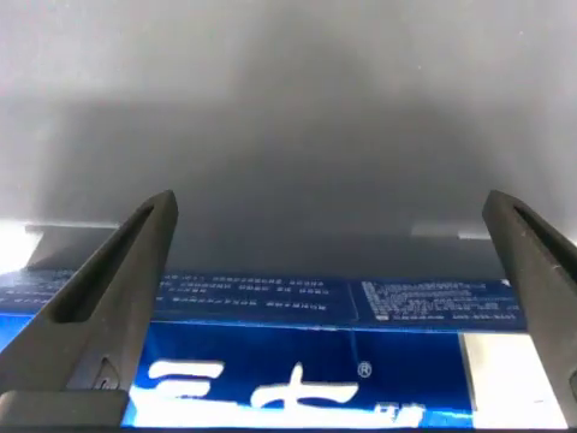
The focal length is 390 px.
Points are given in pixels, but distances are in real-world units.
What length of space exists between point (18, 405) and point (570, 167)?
18.8 centimetres

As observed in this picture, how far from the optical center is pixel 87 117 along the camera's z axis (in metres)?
0.17

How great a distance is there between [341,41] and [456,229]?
90 mm

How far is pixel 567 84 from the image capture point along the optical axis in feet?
0.52

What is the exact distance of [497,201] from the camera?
0.11 m

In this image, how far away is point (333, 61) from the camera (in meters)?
0.16

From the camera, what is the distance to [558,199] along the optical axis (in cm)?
15.5

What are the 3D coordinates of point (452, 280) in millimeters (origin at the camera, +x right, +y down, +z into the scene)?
(66, 26, 156)

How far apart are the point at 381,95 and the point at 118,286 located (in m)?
0.12

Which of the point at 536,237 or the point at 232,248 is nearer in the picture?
the point at 536,237

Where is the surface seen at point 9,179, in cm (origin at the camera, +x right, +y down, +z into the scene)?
(-11.9, -1.6, 17.3)

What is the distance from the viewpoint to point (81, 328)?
7.6 centimetres

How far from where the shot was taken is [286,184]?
0.16 m

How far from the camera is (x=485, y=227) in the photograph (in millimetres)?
157

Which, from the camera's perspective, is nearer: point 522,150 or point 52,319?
point 52,319

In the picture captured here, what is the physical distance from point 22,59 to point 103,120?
4.4 centimetres

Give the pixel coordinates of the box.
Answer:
(315, 349)
